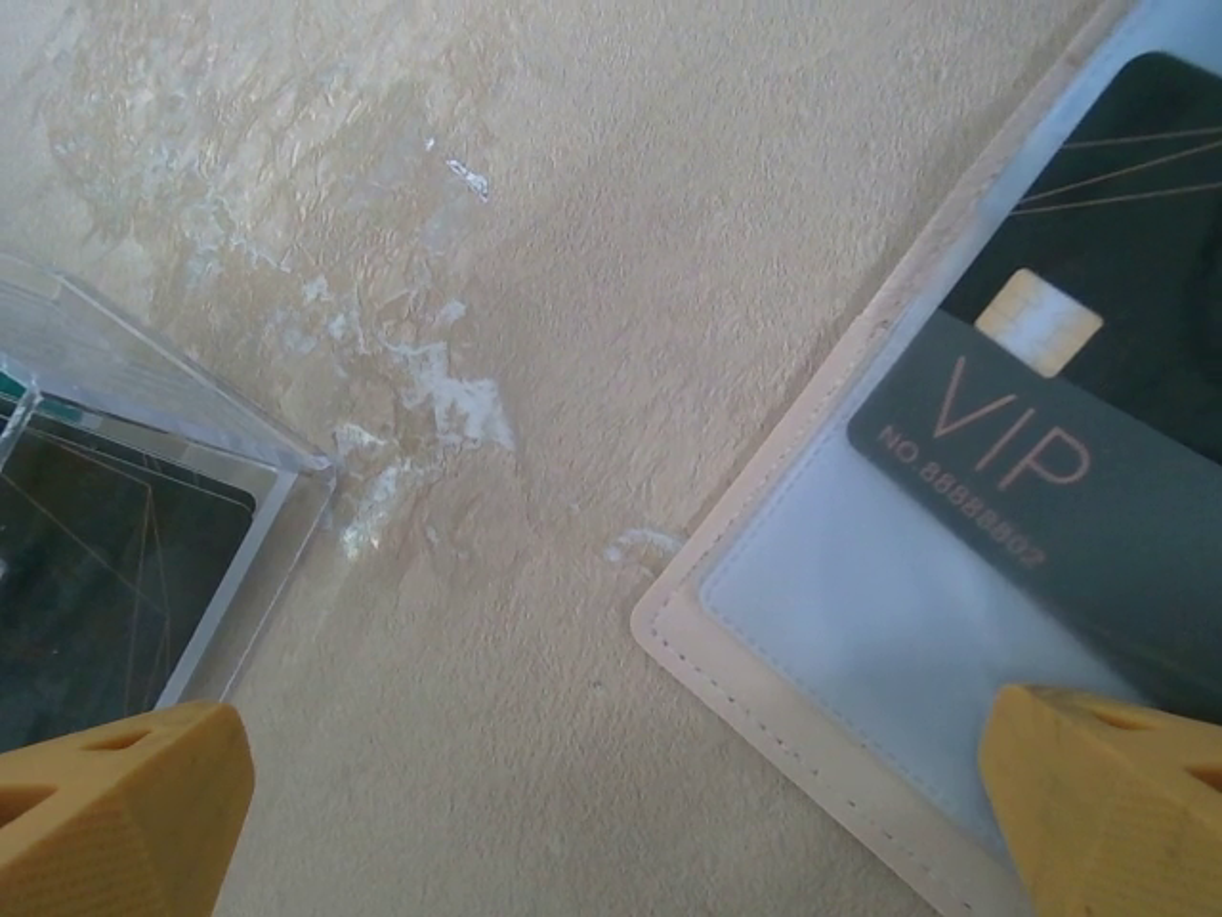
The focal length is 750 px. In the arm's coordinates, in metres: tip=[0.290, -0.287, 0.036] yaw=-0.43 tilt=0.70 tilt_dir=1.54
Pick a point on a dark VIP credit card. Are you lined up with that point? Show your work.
Dark VIP credit card: pixel (1070, 383)
Spot straight below the gripper: (652, 702)
Gap right in the picture ≈ 0.058 m
Gap up in the picture ≈ 0.044 m
Picture right, in the arm's axes = (cos(yaw), sin(yaw)) = (cos(-0.43), sin(-0.43)) = (0.909, -0.417)
Picture up, in the arm's axes = (-sin(yaw), cos(yaw)) = (0.417, 0.909)
Move = gap right * picture right + gap up * picture up = 0.058 * (0.909, -0.417) + 0.044 * (0.417, 0.909) = (0.071, 0.016) m
Goal = tip + move = (0.290, -0.287) + (0.071, 0.016) = (0.361, -0.271) m
Length of the move = sqrt(0.071^2 + 0.016^2) = 0.073 m
Lined up (within 0.02 m)? 0.073 >= 0.02, so no
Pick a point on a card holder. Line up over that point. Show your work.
Card holder: pixel (821, 650)
Spot straight below the gripper: (652, 702)
Gap right in the picture ≈ 0.025 m
Gap up in the picture ≈ 0.009 m
Picture right, in the arm's axes = (cos(yaw), sin(yaw)) = (cos(-0.43), sin(-0.43)) = (0.909, -0.417)
Picture up, in the arm's axes = (-sin(yaw), cos(yaw)) = (0.417, 0.909)
Move = gap right * picture right + gap up * picture up = 0.025 * (0.909, -0.417) + 0.009 * (0.417, 0.909) = (0.026, -0.002) m
Goal = tip + move = (0.290, -0.287) + (0.026, -0.002) = (0.316, -0.289) m
Length of the move = sqrt(0.026^2 + (-0.002)^2) = 0.026 m
Lined up before the move (within 0.02 m)? 0.026 >= 0.02, so no
